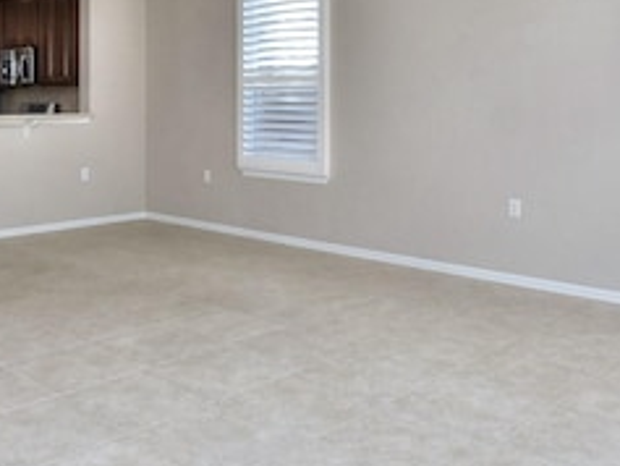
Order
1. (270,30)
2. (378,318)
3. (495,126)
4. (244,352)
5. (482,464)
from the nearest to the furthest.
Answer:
(482,464) → (244,352) → (378,318) → (495,126) → (270,30)

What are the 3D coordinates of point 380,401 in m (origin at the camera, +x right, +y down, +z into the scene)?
(0.24, 0.63, 3.19)

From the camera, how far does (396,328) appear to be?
13.7 ft

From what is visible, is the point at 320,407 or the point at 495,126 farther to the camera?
the point at 495,126

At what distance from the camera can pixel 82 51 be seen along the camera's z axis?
6.81 meters

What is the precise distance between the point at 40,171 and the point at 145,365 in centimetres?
370

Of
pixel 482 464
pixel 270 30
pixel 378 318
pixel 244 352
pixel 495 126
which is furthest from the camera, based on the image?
pixel 270 30

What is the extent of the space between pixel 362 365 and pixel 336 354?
0.55 ft

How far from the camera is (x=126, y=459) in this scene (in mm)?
2566

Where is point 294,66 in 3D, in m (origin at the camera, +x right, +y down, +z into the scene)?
(-0.14, -1.32, 6.05)

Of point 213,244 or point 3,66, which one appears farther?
point 3,66

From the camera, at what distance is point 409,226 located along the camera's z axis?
5.64 meters

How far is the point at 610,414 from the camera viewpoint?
3.21 m

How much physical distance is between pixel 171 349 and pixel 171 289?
1.15 metres

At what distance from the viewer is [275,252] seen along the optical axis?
600 cm

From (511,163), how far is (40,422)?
343cm

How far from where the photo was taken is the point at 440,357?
3761 millimetres

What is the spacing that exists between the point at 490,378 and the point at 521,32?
2.40 meters

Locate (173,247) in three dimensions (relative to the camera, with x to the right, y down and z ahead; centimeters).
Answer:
(-109, 11, 606)

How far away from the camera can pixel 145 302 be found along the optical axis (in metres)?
4.44

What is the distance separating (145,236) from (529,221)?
305 cm

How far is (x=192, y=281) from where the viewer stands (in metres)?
4.99
